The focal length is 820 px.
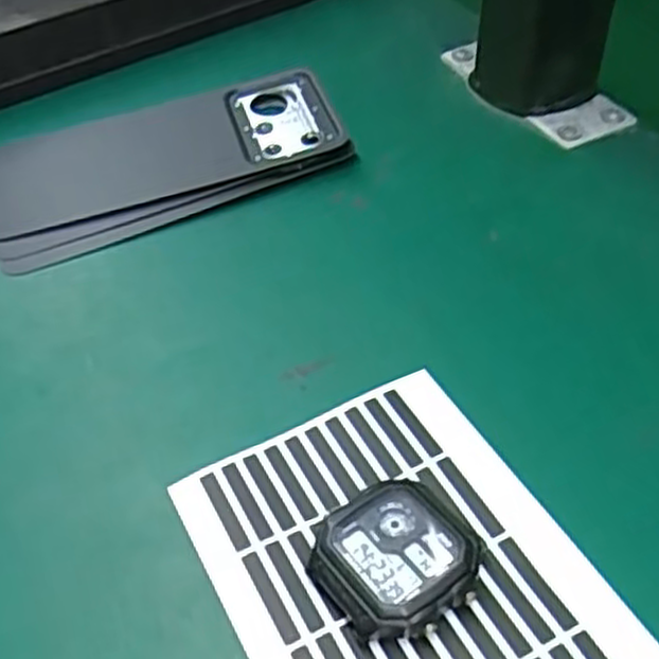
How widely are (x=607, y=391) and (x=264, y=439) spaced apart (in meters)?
0.113

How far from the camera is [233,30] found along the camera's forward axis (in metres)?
0.456

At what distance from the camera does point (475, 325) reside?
29.3 centimetres

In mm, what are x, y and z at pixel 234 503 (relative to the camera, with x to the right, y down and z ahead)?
(-29, 53, 250)

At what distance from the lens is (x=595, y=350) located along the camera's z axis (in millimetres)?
282

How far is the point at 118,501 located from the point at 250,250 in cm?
12.1

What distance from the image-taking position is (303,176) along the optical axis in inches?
14.14

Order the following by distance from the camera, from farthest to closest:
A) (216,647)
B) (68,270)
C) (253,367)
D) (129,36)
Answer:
1. (129,36)
2. (68,270)
3. (253,367)
4. (216,647)

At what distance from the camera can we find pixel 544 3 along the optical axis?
35.0cm

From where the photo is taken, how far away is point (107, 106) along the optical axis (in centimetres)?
41.4

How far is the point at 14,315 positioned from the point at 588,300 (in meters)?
0.214

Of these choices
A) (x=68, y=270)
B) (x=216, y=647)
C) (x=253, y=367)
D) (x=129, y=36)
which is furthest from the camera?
(x=129, y=36)

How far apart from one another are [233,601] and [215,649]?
1.4cm

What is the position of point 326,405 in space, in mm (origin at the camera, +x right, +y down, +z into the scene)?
(-1, 25, 273)

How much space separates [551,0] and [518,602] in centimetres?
24.9

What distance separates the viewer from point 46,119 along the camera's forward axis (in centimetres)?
41.2

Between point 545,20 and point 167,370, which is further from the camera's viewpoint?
point 545,20

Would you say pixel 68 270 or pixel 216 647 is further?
pixel 68 270

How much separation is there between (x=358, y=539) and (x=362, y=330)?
0.294 ft

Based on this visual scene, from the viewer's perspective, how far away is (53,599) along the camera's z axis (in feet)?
0.757

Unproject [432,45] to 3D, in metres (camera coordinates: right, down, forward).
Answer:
(0.052, -0.145, 0.424)

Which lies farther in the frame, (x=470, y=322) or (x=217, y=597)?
(x=470, y=322)

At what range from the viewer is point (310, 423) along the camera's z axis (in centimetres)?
26.8
